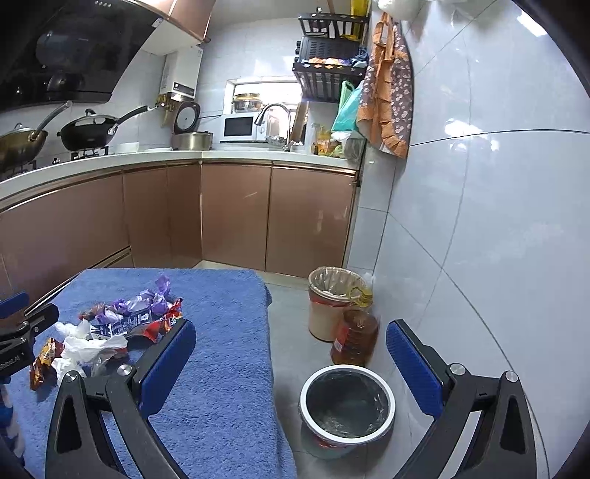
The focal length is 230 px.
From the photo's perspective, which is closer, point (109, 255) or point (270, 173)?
point (109, 255)

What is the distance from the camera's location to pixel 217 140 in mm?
1642

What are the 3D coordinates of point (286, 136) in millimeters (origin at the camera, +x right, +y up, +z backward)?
(-37, 883, -1515)

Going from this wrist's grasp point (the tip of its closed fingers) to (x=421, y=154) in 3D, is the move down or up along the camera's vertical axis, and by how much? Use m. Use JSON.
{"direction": "up", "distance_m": 0.355}

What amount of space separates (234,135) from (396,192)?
1360 millimetres

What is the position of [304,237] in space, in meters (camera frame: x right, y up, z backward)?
(0.072, 0.100, -1.278)

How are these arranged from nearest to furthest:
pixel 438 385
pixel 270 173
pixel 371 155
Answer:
pixel 438 385
pixel 371 155
pixel 270 173

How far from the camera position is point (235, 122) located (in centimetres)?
155.8

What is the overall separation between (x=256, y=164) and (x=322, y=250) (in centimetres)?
60.9

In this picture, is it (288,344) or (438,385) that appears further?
(288,344)

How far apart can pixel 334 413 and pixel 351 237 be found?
0.784 metres

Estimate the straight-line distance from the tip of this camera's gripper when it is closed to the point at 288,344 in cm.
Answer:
93.7

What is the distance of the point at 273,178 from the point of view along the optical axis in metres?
1.175

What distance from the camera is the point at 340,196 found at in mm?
1148

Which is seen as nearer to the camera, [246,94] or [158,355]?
[158,355]

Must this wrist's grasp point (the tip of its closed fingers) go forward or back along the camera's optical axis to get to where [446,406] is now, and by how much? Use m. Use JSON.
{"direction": "back", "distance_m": 0.083}

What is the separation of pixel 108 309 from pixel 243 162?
104.4cm

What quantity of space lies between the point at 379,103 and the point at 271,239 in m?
0.929

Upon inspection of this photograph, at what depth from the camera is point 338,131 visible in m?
0.847

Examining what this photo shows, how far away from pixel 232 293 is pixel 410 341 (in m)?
0.467

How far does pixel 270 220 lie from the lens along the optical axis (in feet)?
4.174

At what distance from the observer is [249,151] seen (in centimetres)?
113.6

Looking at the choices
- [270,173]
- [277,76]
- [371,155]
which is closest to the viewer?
[371,155]

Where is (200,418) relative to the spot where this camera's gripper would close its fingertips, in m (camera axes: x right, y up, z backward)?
(-0.122, -0.179, -0.096)

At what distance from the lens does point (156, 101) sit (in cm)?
118.5

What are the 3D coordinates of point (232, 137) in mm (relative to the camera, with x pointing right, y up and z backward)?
(-474, 952, -1607)

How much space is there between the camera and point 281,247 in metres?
1.326
